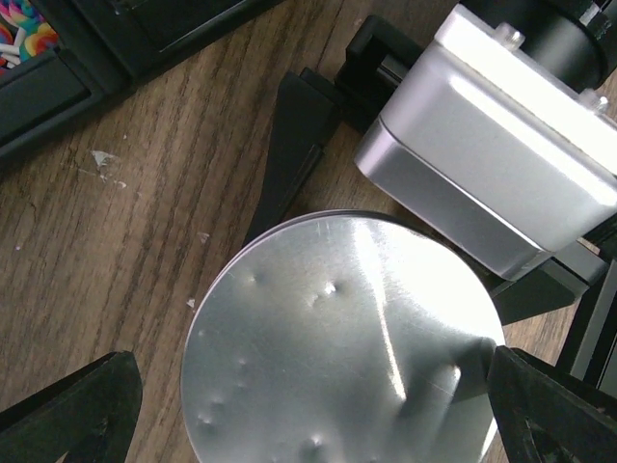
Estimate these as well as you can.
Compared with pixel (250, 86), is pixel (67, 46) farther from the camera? no
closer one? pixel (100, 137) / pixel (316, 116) pixel (316, 116)
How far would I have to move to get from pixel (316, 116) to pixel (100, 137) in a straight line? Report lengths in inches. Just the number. 4.8
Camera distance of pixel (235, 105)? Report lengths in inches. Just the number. 7.4
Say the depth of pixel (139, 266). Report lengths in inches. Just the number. 7.4
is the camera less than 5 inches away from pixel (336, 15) no
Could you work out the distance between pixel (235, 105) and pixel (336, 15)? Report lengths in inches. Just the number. 2.7
